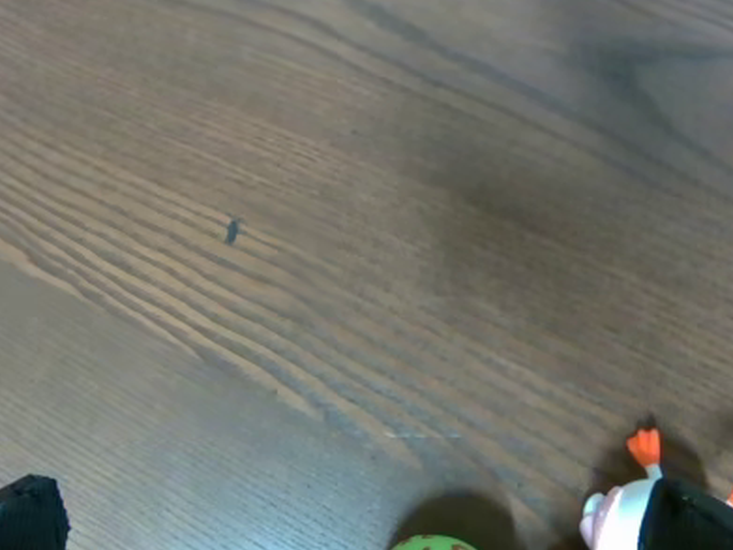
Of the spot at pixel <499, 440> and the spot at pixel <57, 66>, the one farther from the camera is the spot at pixel <57, 66>.
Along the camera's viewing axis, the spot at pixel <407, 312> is 335 mm out.
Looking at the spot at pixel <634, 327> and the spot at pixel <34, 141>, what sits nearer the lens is the spot at pixel <634, 327>.
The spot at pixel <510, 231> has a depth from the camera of 341 mm.
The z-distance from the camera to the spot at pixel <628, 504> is 268 mm.
